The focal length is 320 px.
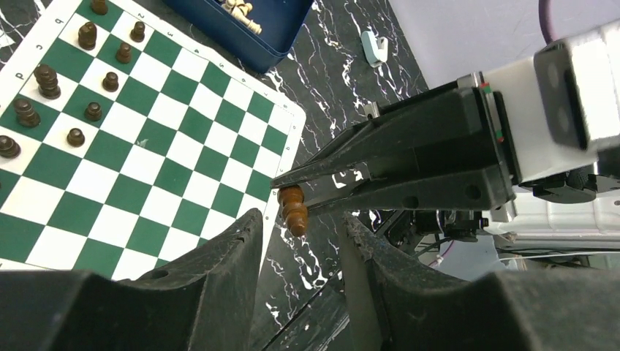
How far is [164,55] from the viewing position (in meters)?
0.40

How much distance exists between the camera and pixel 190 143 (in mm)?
399

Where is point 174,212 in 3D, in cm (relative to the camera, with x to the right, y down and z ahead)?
(-15.4, 4.0, 37.4)

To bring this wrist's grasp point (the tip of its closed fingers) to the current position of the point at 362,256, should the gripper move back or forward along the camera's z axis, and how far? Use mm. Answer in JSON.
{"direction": "back", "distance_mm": 60}

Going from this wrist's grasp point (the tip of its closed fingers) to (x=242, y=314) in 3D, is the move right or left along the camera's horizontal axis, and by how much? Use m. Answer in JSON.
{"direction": "left", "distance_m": 0.018}

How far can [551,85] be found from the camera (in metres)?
0.14

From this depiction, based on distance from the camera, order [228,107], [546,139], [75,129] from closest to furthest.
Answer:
[546,139] → [75,129] → [228,107]

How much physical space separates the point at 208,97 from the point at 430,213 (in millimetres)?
439

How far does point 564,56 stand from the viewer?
0.12 metres

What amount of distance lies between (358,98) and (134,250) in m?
0.45

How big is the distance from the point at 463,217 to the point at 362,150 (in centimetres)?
42.6

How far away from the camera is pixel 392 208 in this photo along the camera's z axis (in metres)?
0.18

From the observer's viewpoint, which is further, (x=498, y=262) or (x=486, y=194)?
(x=498, y=262)

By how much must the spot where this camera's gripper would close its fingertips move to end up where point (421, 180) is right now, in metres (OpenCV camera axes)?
(0.066, -0.017, 0.021)

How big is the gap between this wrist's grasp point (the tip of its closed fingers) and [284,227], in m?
0.32

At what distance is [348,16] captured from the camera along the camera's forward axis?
0.62 metres

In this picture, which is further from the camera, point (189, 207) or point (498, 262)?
point (498, 262)

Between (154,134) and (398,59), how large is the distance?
541mm

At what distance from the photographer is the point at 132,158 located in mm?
358

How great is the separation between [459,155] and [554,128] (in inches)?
1.64

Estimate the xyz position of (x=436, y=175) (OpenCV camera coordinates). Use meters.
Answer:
(0.070, -0.001, 0.167)

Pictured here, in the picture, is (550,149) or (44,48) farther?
(44,48)

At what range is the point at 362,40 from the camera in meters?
0.62

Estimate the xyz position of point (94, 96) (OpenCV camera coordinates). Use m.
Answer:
(-0.232, -0.091, 0.346)

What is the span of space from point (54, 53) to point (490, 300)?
43.7 centimetres

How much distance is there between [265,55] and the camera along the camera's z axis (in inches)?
17.14

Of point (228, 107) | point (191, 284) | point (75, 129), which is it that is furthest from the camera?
point (228, 107)
